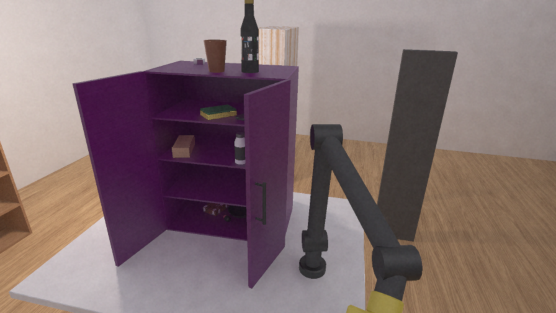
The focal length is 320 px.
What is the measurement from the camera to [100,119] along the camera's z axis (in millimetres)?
979

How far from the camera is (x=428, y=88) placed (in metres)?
2.138

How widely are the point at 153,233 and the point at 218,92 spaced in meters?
0.630

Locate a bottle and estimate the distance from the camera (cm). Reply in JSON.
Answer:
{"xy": [249, 40], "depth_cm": 105.5}

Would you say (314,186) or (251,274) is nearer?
(314,186)

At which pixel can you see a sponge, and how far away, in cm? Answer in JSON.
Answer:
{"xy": [218, 112], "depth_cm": 114.9}

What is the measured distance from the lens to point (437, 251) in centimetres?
250.9

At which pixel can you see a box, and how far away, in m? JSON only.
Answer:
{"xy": [183, 146], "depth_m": 1.230}

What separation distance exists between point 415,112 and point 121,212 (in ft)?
6.253

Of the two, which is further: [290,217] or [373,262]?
[290,217]

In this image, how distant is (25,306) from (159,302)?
158.0cm

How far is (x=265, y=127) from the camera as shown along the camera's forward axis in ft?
3.030

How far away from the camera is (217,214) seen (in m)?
1.451

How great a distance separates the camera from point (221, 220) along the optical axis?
4.654 ft

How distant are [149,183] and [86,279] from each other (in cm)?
37.5

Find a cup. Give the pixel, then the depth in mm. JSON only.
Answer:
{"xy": [215, 54], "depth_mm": 1066}

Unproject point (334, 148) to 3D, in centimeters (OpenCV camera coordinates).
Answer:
(15.0, -2.0, 85.6)

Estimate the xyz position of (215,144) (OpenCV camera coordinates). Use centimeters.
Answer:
(-26.3, -5.1, 136.5)

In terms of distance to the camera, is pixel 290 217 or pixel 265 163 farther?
pixel 290 217

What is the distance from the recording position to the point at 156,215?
1.279 m

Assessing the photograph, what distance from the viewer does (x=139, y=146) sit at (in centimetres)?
113.6
